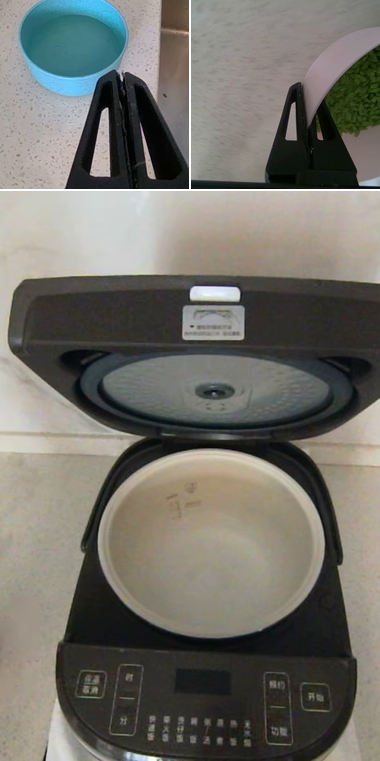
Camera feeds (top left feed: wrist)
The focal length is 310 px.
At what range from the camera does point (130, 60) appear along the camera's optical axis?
0.376 m

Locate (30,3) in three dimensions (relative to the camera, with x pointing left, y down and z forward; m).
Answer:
(0.083, -0.119, 0.411)

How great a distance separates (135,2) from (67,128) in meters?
0.200

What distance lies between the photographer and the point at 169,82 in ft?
1.773

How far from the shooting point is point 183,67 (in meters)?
0.560

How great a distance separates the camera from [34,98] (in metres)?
0.345

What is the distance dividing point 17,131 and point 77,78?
3.36 inches

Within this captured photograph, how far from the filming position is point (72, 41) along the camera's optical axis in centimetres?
36.8

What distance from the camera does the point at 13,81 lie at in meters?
0.354

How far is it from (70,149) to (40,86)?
8.2 centimetres

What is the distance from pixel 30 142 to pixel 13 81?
75 mm

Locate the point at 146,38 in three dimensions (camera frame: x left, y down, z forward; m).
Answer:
(-0.065, -0.069, 0.394)

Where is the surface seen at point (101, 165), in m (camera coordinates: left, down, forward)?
(-0.007, 0.069, 0.309)

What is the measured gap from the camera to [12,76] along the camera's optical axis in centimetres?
35.7

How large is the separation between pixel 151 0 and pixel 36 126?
231 millimetres

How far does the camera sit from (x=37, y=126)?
33.0 centimetres

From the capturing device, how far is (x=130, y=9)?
0.415m

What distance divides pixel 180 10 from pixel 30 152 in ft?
1.255
